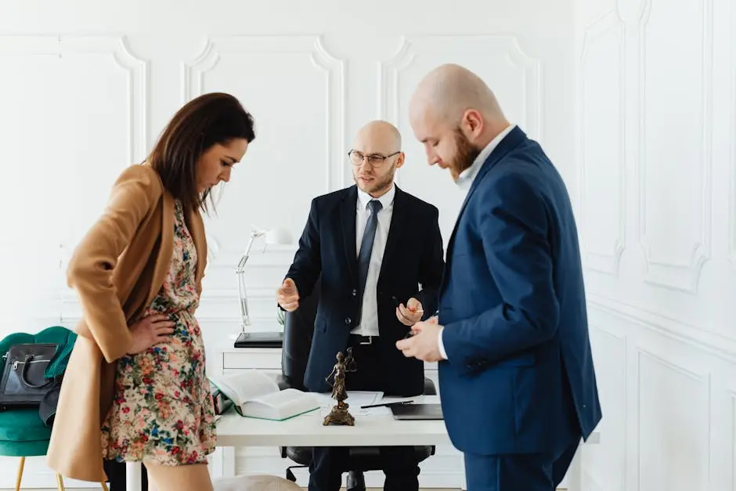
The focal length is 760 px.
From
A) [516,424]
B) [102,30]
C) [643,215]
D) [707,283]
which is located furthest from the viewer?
[102,30]

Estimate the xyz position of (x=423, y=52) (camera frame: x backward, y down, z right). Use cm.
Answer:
(-447, -115, 33)

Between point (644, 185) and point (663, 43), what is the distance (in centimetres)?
58

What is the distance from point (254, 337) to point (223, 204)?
0.87 m

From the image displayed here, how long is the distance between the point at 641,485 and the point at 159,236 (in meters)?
2.37

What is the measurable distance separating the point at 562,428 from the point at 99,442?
1.18 metres

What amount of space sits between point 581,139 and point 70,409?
3220 millimetres

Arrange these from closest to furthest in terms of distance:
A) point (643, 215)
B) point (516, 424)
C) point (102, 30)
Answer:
point (516, 424) → point (643, 215) → point (102, 30)

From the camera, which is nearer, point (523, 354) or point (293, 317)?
point (523, 354)

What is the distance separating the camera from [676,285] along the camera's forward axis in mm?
2805

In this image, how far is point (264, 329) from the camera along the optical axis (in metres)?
4.51

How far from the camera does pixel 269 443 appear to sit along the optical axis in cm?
226

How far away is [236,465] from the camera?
178 inches

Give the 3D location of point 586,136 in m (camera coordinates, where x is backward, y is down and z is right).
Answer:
(-4.18, -0.60, 1.21)

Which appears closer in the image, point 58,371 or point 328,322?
point 328,322

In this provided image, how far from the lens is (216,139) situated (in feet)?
6.96

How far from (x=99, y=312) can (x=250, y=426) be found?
69 cm

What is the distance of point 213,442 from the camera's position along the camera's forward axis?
2.19 metres

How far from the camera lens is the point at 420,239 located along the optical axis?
3.01 metres

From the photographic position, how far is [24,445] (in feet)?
11.7

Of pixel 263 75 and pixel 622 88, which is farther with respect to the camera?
pixel 263 75

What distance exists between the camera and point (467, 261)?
6.08ft

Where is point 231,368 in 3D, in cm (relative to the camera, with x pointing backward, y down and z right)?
(-406, 66, -73)
